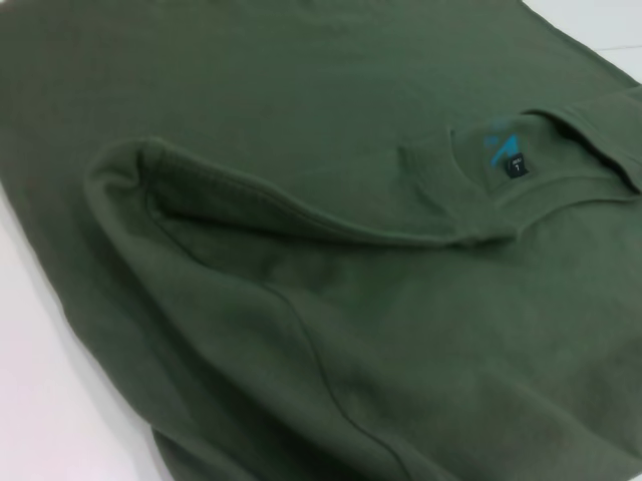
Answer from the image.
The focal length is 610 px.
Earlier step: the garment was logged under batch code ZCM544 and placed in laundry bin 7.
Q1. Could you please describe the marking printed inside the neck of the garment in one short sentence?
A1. There is a bright blue, angular printed mark inside the neck.

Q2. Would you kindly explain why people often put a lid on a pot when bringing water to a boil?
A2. A lid traps heat and steam, so the water boils sooner.

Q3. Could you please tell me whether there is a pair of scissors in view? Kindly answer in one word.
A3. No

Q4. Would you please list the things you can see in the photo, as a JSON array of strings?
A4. ["dark green shirt", "small black neck tag", "white surface"]

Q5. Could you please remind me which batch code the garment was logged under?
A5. Batch code ZCM544

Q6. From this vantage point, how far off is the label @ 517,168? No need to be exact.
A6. The label @ 517,168 is at a depth of 396 millimeters.

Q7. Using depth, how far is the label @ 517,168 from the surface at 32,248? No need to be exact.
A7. Straight-line distance, the label @ 517,168 to the surface at 32,248: 289 millimeters.

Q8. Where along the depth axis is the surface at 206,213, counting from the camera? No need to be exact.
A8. The scene depth at the surface at 206,213 is 287 millimeters.

